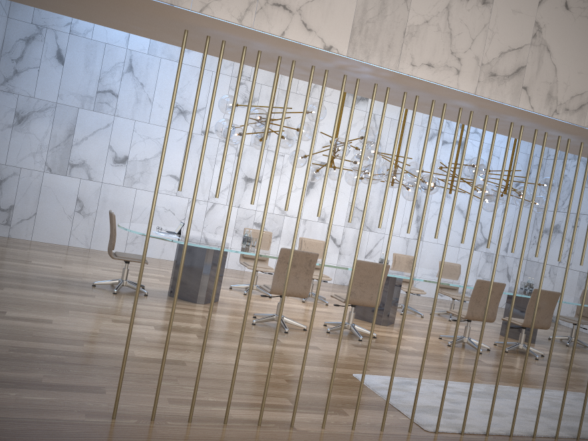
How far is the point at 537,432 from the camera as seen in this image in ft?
16.4

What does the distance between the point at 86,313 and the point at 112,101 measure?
5745 millimetres

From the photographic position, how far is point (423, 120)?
42.8ft

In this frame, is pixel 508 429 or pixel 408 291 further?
pixel 508 429

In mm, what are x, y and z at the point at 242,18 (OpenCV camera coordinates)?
(-303, -1191, 3460)

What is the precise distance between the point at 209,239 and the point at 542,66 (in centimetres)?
496

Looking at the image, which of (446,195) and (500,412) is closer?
(500,412)

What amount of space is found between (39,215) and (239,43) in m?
7.95

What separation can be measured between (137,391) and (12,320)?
6.14ft

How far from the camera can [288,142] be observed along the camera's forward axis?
8.70 m

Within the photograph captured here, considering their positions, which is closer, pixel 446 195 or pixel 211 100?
pixel 211 100

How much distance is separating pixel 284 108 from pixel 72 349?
272cm

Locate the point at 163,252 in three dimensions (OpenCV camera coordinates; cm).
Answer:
(-250, 61, 1138)

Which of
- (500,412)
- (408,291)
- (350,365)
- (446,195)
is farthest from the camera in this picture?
(446,195)

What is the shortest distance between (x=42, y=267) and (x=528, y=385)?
6458mm

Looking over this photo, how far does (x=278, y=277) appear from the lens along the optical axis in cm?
705

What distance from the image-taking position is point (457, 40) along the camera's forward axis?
3.97 metres

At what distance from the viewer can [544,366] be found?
7.96 m

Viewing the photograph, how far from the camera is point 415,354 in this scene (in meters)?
7.21

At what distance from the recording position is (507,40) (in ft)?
13.5

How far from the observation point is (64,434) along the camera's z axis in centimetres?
336

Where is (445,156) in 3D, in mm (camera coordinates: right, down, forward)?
(3446, -1449, 13330)

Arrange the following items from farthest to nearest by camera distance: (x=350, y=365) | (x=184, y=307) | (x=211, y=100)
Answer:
(x=184, y=307), (x=350, y=365), (x=211, y=100)
